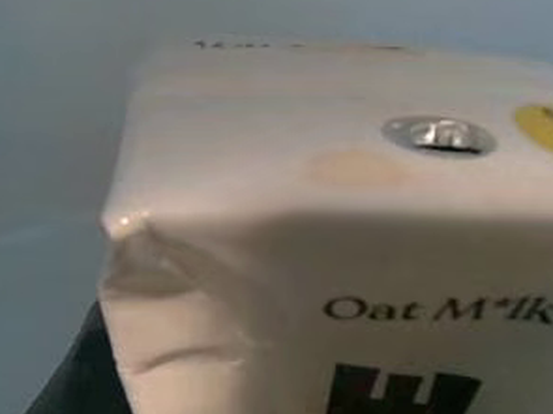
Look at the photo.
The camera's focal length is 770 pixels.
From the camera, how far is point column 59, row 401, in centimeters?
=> That's 6.2 centimeters.
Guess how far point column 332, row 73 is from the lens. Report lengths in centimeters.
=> The depth is 7.4 centimeters.
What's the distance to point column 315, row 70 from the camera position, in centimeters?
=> I'd say 7.5 centimeters.
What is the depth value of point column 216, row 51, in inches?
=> I'd estimate 3.1 inches.
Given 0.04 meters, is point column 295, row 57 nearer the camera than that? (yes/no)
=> no
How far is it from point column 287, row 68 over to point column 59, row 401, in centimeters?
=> ~3.8 centimeters
